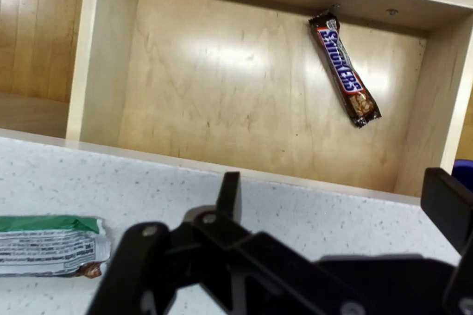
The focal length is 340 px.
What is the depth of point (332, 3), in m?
0.359
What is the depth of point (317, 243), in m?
0.266
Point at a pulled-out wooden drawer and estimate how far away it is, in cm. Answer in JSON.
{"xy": [228, 107], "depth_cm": 40.8}
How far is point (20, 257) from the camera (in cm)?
23.5
